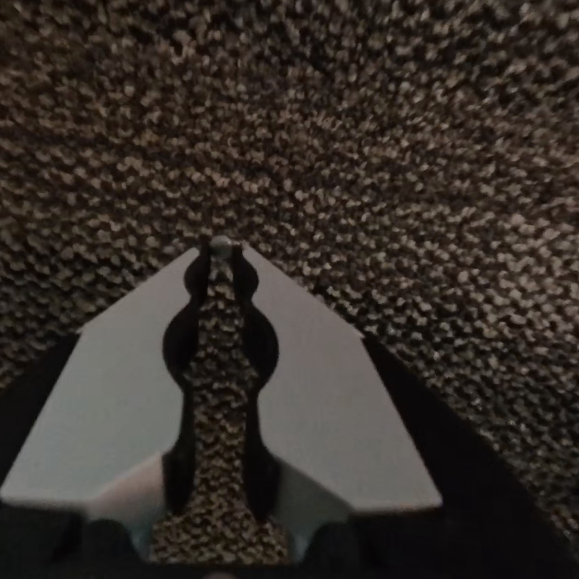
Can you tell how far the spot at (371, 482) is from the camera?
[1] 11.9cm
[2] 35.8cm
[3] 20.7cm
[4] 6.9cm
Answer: 4
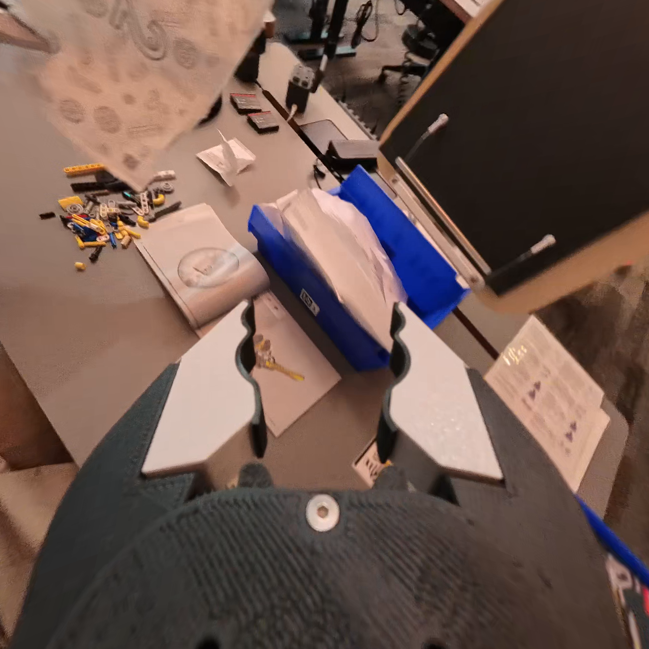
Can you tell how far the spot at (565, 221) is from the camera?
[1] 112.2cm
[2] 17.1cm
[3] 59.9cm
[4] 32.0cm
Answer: 4
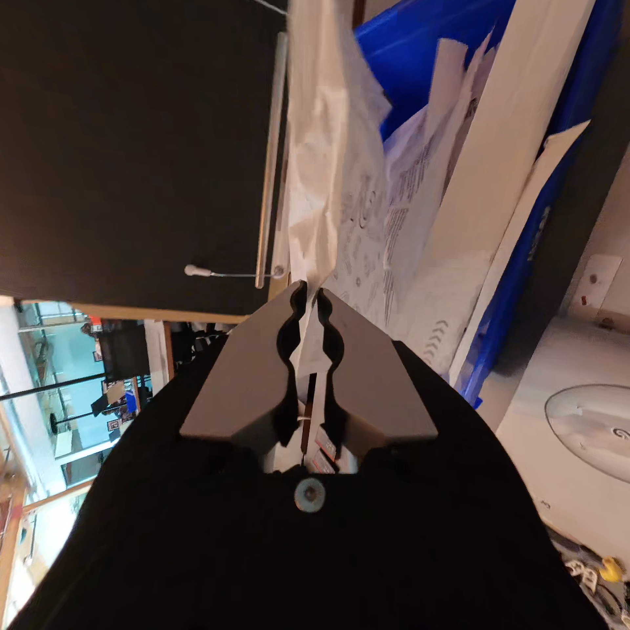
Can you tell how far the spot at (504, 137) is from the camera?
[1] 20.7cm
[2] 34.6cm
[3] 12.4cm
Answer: 3
